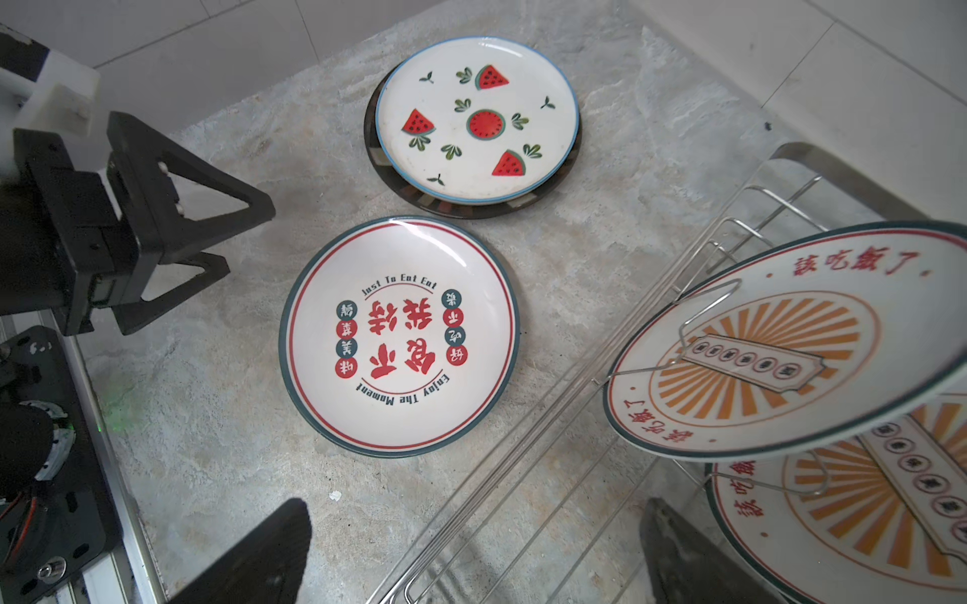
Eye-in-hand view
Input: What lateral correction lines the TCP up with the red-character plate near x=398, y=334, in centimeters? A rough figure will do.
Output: left by 6 centimeters
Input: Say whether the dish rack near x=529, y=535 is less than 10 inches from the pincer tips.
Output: yep
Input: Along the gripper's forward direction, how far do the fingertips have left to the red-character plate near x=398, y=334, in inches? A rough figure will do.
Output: roughly 8 inches
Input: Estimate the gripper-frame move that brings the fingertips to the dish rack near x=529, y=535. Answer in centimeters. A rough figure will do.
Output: right by 5 centimeters, down by 16 centimeters and forward by 10 centimeters
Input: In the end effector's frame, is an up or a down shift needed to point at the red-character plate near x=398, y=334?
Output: down
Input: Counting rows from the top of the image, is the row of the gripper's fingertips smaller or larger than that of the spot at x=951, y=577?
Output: smaller
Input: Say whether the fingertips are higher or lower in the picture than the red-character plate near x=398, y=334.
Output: lower
